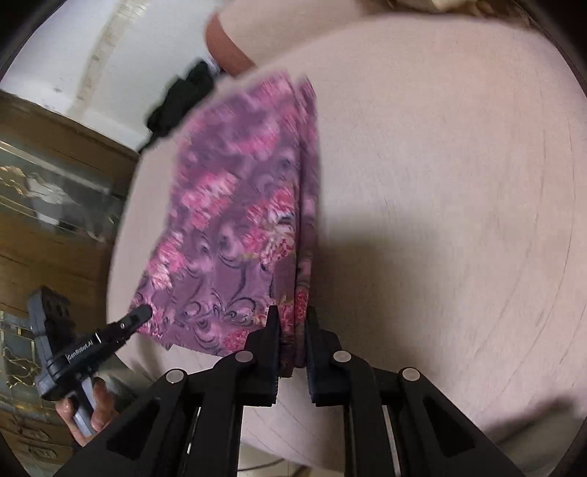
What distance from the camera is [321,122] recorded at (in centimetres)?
20.6

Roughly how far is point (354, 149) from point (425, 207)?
0.270ft

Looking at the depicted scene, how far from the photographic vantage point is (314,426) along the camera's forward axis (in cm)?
12.8

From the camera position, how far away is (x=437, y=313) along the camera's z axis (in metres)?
0.106

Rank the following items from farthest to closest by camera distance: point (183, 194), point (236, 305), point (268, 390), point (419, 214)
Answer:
1. point (183, 194)
2. point (236, 305)
3. point (419, 214)
4. point (268, 390)

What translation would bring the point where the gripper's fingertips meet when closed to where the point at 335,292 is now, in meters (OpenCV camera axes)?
(0.030, -0.010, 0.018)

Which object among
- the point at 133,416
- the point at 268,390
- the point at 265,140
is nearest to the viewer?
the point at 133,416

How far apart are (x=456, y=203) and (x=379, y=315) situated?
0.089m

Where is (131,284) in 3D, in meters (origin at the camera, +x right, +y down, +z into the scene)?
(-0.341, 0.069, 0.393)

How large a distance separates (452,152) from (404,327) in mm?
130

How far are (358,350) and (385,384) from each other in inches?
2.66

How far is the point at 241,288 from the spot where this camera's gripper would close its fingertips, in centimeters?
5.1

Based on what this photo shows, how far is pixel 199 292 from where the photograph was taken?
0.183 m

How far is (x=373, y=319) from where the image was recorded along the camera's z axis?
0.128m

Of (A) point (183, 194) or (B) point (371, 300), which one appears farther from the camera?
(A) point (183, 194)

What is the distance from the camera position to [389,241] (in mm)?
135

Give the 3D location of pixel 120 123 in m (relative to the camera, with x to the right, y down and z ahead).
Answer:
(-0.973, -0.740, 0.851)

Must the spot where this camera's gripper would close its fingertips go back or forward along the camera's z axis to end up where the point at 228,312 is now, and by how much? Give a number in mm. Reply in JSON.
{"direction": "forward", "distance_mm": 36}

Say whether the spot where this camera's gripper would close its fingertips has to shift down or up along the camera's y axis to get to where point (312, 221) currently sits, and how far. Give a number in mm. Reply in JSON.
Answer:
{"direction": "up", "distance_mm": 58}

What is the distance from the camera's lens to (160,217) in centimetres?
37.1

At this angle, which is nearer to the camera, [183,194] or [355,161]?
[355,161]

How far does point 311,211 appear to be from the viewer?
6.24 inches

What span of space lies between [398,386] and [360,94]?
0.254 m

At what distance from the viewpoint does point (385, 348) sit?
11.8 centimetres

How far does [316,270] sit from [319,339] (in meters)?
0.078

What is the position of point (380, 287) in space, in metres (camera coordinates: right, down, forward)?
(0.056, 0.021, 0.131)

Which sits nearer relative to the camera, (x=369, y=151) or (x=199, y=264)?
(x=369, y=151)
